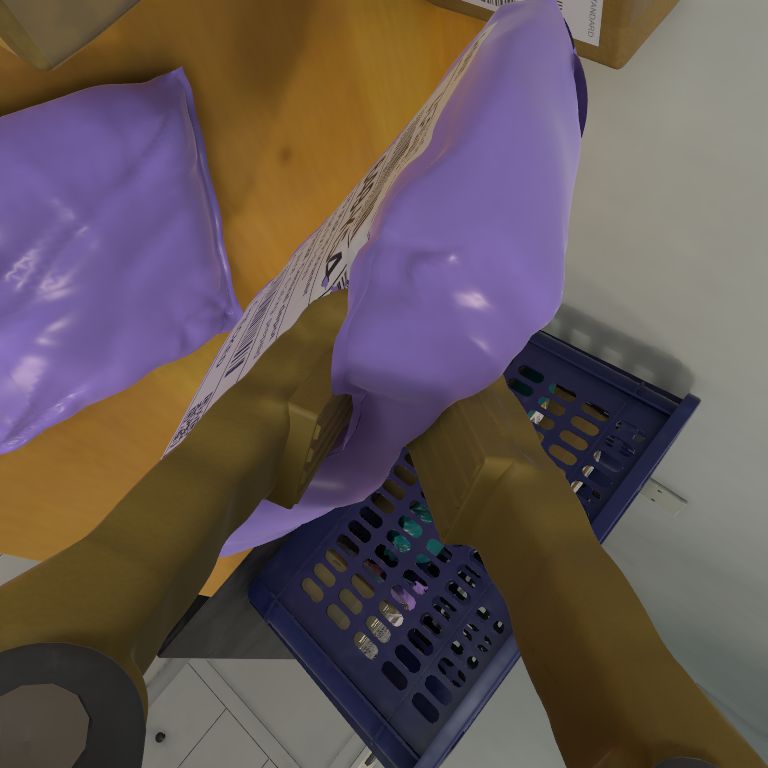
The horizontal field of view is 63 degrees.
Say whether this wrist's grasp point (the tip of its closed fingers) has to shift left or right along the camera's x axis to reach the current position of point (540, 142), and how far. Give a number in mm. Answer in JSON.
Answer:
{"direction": "right", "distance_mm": 24}

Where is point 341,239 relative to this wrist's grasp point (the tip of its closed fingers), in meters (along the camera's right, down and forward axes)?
(-0.011, -0.029, 0.012)

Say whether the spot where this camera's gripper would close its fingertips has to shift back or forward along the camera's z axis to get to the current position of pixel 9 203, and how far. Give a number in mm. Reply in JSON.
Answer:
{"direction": "forward", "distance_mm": 102}

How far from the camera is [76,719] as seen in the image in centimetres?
5.1

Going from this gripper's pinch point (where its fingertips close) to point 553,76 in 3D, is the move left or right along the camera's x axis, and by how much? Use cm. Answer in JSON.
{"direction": "right", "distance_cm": 3.4}

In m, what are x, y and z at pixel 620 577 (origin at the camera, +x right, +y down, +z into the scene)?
(0.033, 0.027, 0.088)

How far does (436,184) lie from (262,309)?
0.125 meters

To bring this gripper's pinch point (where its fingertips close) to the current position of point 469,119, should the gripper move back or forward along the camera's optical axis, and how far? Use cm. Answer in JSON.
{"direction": "back", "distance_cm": 4.1}

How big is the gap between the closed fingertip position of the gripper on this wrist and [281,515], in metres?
0.045

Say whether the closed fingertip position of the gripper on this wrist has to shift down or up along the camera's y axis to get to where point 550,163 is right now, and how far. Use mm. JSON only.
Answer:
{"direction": "up", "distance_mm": 31}

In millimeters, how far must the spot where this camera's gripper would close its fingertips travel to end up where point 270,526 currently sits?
50

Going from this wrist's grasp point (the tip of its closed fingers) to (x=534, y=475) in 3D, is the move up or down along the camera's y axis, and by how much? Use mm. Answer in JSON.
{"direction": "down", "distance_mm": 20}

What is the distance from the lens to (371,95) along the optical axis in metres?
0.416

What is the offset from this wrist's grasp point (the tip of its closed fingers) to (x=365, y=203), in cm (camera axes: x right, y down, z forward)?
(-0.6, -3.7, 1.1)

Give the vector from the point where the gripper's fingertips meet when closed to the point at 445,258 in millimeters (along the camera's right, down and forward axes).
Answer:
(7, -11, -54)

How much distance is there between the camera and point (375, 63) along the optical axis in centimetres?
40.2

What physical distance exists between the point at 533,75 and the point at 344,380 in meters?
0.068

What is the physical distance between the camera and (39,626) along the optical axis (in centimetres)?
6.0

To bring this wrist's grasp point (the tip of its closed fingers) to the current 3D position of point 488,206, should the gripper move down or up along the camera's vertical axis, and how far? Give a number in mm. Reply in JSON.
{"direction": "up", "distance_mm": 19}

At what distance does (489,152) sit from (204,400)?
0.124 m
